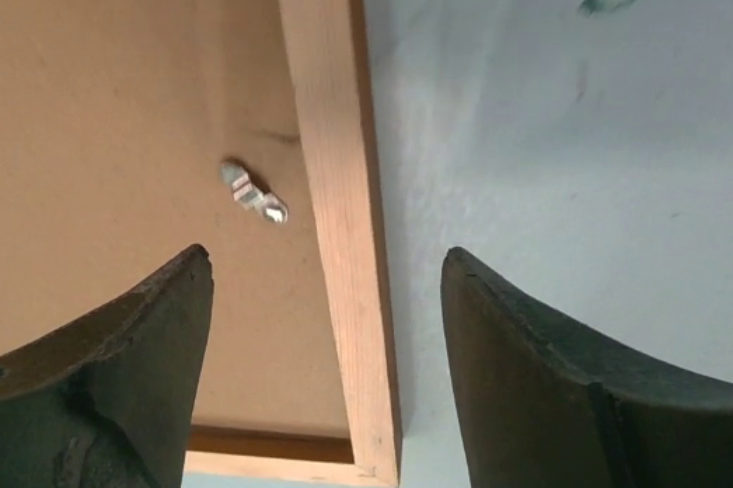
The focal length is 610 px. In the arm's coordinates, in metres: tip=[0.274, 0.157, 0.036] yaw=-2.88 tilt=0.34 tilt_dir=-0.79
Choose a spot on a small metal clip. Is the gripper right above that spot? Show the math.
Small metal clip: pixel (258, 199)
Going straight down, the gripper lands at: (332, 230)
Error right in the picture: about -0.023 m
Error up in the picture: about -0.001 m
Picture right, in the arm's axes = (cos(yaw), sin(yaw)) = (cos(-2.88), sin(-2.88)) = (-0.966, -0.259)
Picture up, in the arm's axes = (-sin(yaw), cos(yaw)) = (0.259, -0.966)
Move = error right * picture right + error up * picture up = -0.023 * (-0.966, -0.259) + (-0.001) * (0.259, -0.966) = (0.022, 0.007) m
New position = tip + move = (0.274, 0.157) + (0.022, 0.007) = (0.296, 0.164) m
Distance to move = sqrt(0.022^2 + 0.007^2) = 0.023 m
Lined up (within 0.02 m)? 0.023 >= 0.02, so no
